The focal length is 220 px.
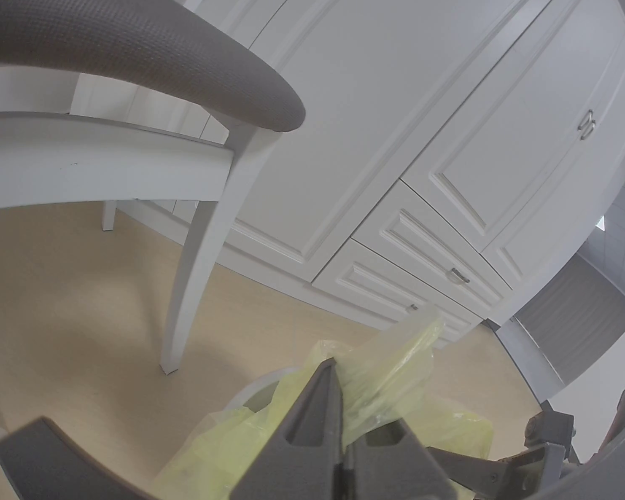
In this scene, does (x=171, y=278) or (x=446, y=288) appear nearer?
(x=171, y=278)

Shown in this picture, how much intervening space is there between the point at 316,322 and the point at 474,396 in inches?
34.91

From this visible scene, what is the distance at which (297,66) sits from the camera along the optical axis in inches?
12.93

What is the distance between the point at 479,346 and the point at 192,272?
73.00 inches

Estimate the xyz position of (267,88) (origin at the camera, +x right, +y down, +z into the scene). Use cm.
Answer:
(-2.5, -8.0, 9.5)

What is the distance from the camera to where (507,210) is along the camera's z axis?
483 millimetres

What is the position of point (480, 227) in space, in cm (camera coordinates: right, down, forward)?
(47.9, -6.5, 51.6)

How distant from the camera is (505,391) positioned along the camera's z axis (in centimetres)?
92.6

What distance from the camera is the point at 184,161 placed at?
0.382ft

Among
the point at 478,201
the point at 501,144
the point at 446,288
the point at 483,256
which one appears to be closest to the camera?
the point at 501,144

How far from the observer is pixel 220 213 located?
0.553ft

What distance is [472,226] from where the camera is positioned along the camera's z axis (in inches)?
20.17

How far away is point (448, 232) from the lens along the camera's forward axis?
52.3 centimetres

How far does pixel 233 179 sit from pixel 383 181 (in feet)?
1.248

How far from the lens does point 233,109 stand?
0.091 meters

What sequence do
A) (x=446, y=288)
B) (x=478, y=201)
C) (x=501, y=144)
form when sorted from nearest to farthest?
(x=501, y=144), (x=478, y=201), (x=446, y=288)

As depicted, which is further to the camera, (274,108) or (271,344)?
(271,344)

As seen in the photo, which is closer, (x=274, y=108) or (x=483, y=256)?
(x=274, y=108)

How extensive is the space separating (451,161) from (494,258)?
1.348ft

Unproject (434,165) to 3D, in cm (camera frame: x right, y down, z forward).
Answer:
(27.0, -19.3, 42.6)

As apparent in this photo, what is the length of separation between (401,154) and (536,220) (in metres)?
0.574

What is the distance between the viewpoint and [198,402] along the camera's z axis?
0.307 metres

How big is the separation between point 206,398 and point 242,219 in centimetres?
37.4
